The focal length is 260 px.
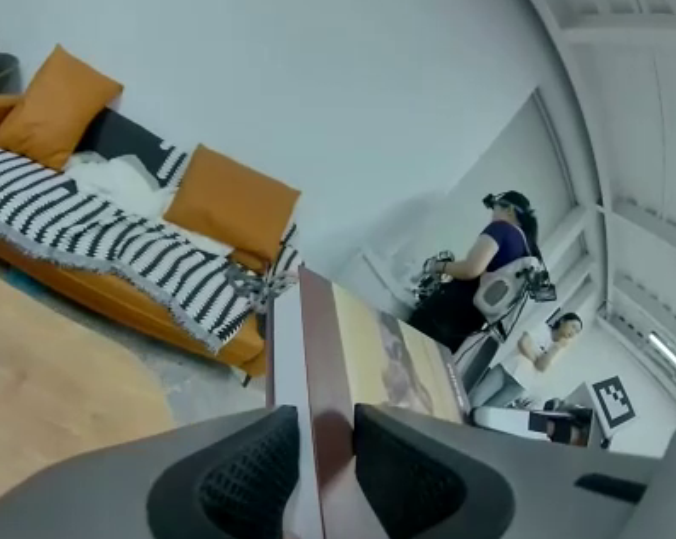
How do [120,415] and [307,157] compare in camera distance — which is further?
[307,157]

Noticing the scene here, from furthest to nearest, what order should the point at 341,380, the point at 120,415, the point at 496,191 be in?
the point at 496,191
the point at 120,415
the point at 341,380

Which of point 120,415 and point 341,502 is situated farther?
point 120,415

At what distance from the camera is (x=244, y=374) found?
119.3 cm

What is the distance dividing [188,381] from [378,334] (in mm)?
1125

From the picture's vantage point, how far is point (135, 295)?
0.700 meters

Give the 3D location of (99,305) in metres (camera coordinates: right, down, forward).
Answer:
(-0.819, 0.116, 0.684)

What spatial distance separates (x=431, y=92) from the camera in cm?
128.8

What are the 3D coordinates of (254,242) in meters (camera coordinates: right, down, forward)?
(-0.381, -0.127, 1.142)

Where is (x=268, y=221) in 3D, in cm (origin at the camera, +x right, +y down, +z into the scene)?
(-33.0, -22.9, 119.0)

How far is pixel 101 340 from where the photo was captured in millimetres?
417

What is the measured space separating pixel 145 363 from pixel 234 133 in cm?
114.2

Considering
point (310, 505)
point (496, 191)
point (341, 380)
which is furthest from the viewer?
point (496, 191)

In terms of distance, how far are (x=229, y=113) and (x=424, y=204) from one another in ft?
4.171

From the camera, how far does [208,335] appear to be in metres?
0.823

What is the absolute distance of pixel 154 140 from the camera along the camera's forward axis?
1.011 meters

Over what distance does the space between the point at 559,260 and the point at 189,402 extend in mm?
3488

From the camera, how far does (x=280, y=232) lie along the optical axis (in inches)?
48.03

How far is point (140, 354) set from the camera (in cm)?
87.2

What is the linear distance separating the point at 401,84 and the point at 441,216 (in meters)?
0.976

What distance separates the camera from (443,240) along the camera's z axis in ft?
6.497

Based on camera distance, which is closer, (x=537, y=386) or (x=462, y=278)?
(x=462, y=278)

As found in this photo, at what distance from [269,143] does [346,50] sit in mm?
623
